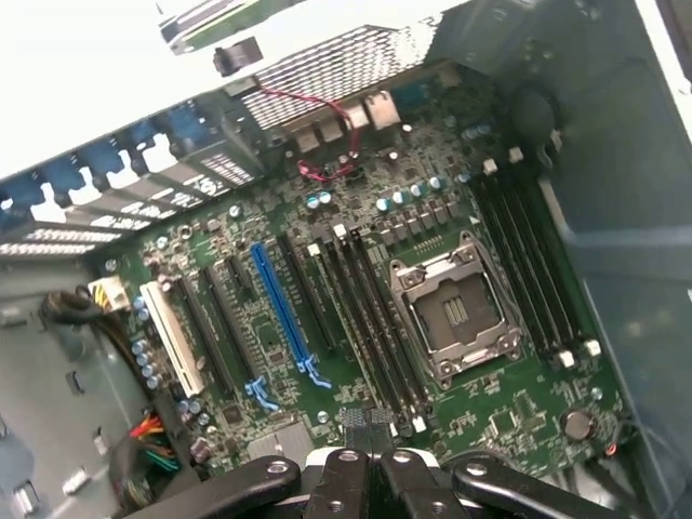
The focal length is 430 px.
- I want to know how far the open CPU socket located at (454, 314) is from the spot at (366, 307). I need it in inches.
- roughly 2.6 inches
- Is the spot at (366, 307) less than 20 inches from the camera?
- yes
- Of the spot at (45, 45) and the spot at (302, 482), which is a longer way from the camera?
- the spot at (45, 45)
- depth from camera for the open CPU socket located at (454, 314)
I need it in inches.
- roughly 12.3 inches
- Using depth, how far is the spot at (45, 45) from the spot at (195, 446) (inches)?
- roughly 12.7 inches
